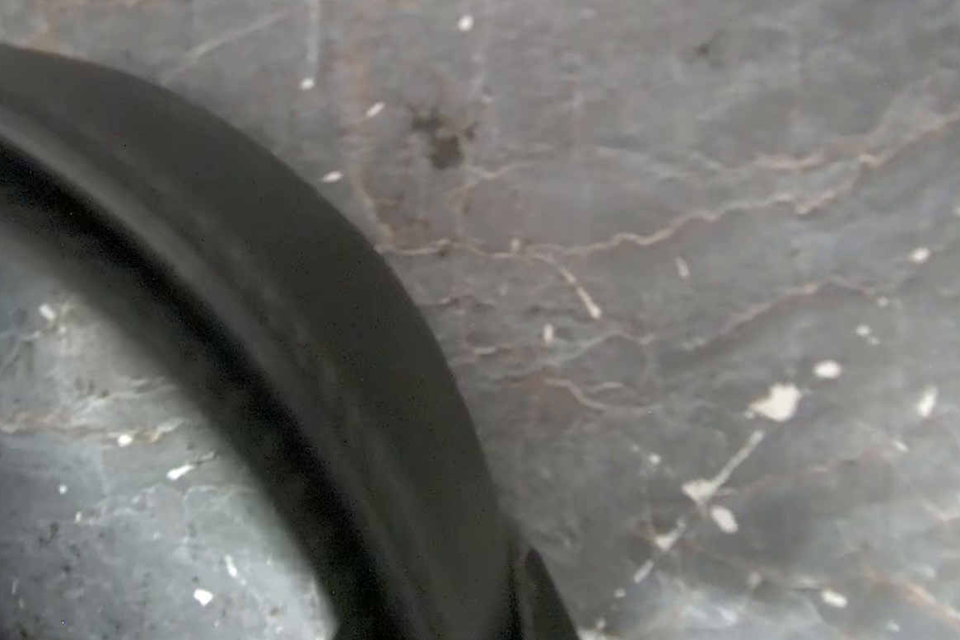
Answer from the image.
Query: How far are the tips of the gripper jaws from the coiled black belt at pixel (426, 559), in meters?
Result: 0.042 meters.
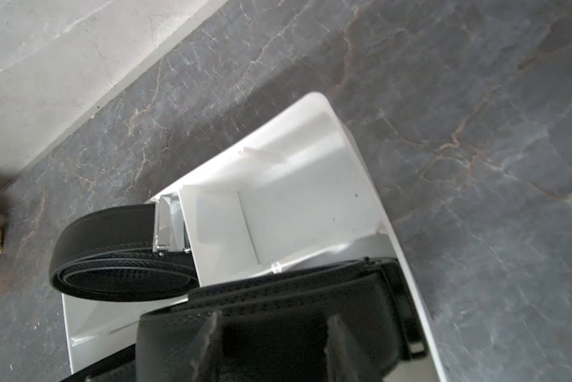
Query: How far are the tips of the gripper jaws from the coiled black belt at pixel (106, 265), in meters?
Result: 0.167 meters.
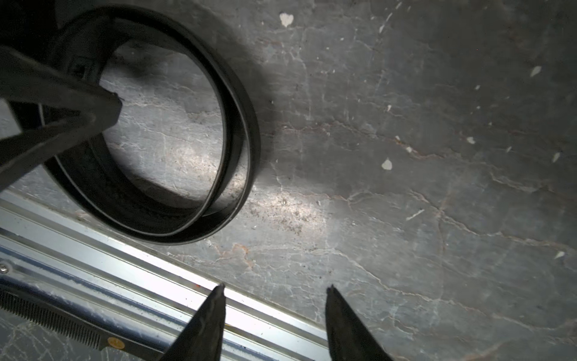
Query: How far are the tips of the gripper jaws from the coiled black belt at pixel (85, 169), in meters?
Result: 0.153 meters.
